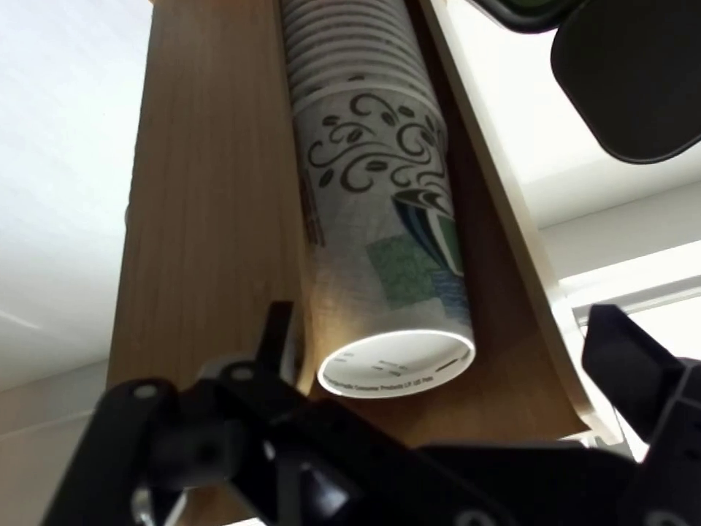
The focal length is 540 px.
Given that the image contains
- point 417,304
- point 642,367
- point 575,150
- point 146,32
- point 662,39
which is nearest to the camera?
point 642,367

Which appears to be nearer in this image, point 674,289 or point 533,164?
point 533,164

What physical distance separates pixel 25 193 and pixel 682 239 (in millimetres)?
973

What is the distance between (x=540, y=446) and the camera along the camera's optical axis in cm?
9.7

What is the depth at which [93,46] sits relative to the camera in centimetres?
53.2

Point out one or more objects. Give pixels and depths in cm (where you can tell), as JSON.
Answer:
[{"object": "wooden cup holder", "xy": [211, 182]}, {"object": "top paper cup", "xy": [382, 218], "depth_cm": 18.8}]

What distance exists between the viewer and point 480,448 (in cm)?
9.5

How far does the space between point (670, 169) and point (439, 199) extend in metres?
0.827

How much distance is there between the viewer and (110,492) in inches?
3.17

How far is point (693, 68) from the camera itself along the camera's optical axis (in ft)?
0.894

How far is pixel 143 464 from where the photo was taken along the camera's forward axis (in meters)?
0.090

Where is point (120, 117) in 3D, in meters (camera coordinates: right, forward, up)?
(-0.263, 0.606, 0.166)

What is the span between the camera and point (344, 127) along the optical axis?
8.03 inches

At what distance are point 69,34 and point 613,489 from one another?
596 millimetres

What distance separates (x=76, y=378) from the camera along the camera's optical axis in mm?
1102

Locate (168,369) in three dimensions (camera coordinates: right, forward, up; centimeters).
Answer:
(-6.2, 18.2, -3.6)

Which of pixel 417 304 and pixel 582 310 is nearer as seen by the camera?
pixel 417 304
